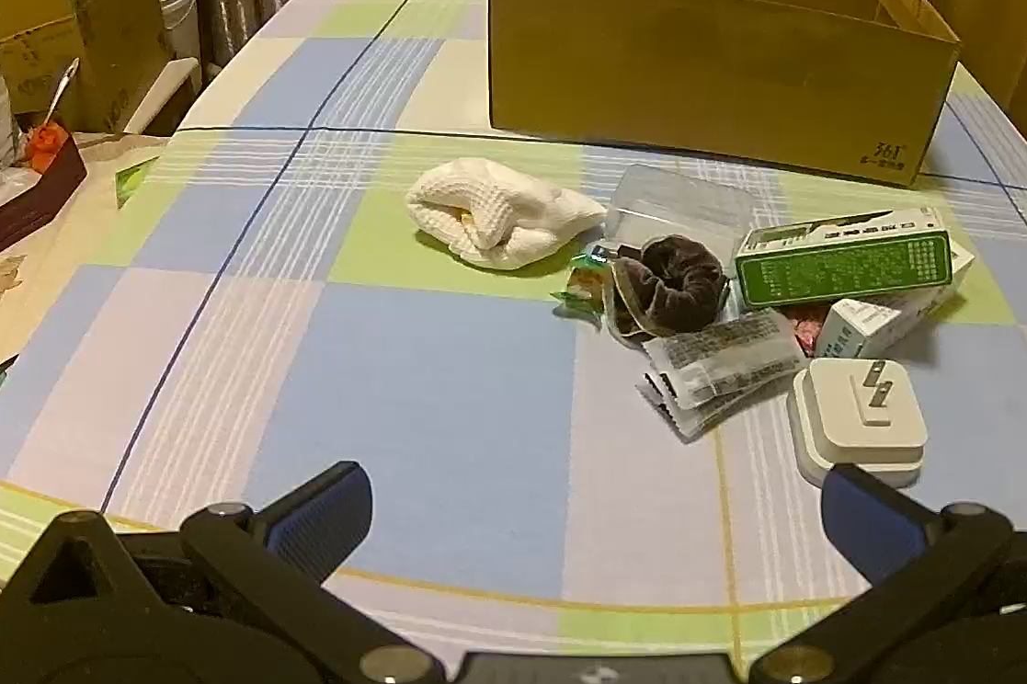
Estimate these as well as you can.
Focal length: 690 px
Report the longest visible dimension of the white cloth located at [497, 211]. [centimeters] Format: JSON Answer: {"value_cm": 9.4}
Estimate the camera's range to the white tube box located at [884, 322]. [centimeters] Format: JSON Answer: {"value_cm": 33.1}
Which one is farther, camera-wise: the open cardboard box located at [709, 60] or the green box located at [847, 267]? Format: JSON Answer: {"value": "open cardboard box"}
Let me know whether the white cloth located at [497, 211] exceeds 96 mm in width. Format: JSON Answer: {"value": false}
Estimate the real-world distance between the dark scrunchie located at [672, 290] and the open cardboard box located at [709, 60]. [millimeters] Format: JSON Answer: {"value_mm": 191}
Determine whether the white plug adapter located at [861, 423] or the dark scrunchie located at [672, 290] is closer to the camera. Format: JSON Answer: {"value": "white plug adapter"}
